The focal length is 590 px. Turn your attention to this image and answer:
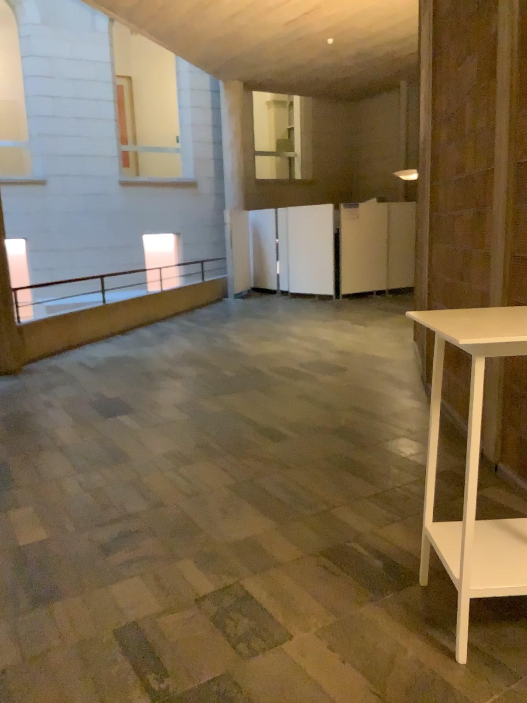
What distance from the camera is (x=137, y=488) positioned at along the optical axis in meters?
3.54

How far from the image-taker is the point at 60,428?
15.4 ft

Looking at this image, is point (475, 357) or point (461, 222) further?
point (461, 222)

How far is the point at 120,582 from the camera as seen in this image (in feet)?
8.55

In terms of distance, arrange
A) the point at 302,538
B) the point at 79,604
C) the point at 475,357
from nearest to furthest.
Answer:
the point at 475,357 → the point at 79,604 → the point at 302,538

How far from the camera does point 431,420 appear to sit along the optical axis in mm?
2355

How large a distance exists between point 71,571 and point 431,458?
1.70 meters

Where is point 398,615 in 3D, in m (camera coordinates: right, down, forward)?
(0.53, 1.06, 2.31)

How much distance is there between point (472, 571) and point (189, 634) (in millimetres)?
1081

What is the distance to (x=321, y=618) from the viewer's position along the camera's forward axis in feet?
7.60

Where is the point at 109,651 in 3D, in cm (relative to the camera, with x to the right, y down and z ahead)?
(-57, 114, 218)

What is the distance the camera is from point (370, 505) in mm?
3221

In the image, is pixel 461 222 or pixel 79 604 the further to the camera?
pixel 461 222

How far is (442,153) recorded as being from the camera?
462cm

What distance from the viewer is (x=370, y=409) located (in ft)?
15.9

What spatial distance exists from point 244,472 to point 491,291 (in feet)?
6.26

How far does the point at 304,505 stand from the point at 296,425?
1323 mm

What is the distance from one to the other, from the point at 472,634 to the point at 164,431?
2833 mm

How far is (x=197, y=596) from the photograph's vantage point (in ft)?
8.16

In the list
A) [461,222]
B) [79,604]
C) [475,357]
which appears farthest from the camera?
[461,222]

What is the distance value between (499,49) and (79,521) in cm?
343

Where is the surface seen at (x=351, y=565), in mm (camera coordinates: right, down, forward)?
(402, 1001, 2656)
